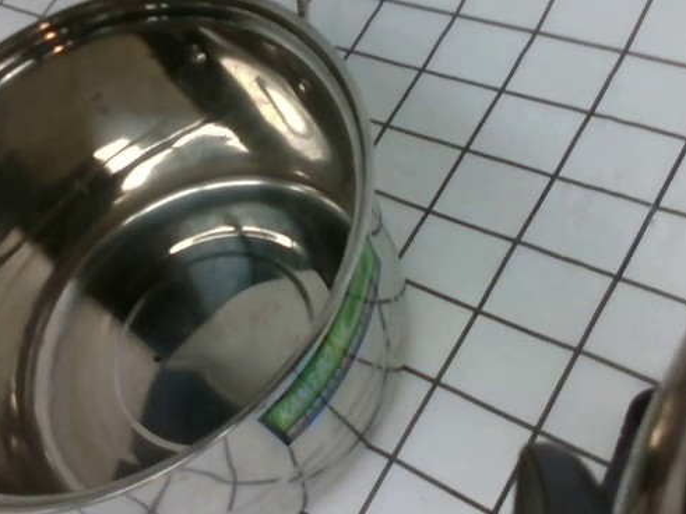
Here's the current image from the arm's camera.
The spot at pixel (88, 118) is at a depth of 41.0 centimeters.
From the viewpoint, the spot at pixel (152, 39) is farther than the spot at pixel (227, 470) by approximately 11.1 centimeters.
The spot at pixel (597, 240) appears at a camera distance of 41.7 centimeters.
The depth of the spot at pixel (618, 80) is 46.0 centimeters.
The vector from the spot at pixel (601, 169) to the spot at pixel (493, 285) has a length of 8.2 centimeters.
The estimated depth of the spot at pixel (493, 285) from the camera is 41.9 centimeters.
